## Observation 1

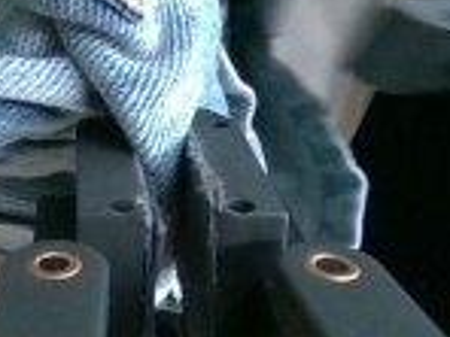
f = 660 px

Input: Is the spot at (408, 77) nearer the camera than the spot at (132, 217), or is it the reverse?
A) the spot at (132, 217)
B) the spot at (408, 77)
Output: A)
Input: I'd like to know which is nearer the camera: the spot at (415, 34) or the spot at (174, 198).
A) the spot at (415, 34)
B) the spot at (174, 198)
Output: B)
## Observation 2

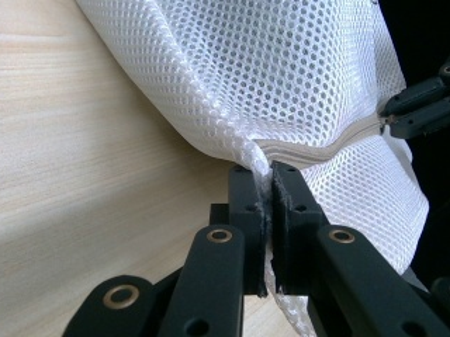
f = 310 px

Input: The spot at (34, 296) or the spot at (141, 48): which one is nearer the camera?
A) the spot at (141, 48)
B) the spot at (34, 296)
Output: B)
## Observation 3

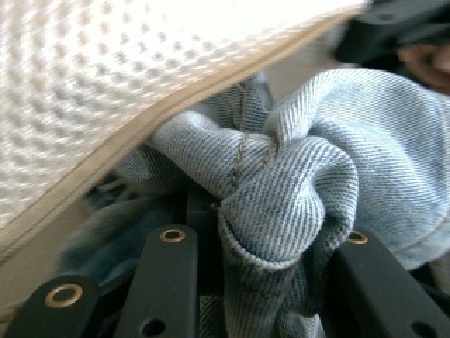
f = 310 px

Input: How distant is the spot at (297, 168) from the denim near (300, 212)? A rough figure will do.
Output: 1 centimeter
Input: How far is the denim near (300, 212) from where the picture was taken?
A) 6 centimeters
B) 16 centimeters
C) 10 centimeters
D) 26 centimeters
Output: A)
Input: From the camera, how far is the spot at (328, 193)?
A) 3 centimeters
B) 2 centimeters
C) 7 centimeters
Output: C)
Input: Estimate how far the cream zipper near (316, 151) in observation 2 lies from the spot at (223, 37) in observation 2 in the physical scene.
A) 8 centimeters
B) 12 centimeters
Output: A)
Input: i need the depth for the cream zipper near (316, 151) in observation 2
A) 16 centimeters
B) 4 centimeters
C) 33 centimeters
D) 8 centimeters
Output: A)
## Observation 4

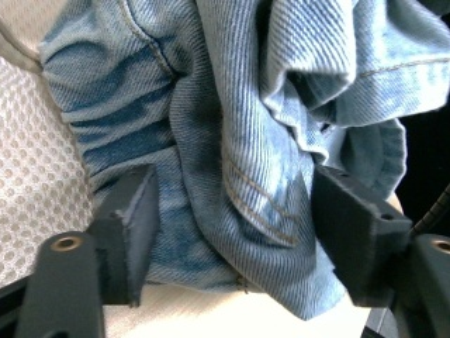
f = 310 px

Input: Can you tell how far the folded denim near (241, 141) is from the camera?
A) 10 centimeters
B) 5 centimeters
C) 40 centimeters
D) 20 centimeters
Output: A)
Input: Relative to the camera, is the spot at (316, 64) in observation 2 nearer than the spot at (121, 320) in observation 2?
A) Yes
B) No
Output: B)
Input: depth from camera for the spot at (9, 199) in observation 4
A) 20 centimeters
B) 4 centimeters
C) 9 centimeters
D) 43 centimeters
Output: C)
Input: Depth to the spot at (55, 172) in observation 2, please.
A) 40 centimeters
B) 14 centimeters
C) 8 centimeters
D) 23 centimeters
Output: B)
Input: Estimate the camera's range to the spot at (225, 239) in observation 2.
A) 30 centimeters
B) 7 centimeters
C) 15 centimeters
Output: B)
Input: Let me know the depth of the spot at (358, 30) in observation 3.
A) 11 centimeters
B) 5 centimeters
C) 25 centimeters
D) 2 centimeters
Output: A)
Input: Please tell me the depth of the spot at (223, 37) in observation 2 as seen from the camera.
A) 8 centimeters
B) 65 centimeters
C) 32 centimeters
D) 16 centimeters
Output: D)
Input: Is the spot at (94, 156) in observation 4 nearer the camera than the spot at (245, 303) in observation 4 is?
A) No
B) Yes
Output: B)
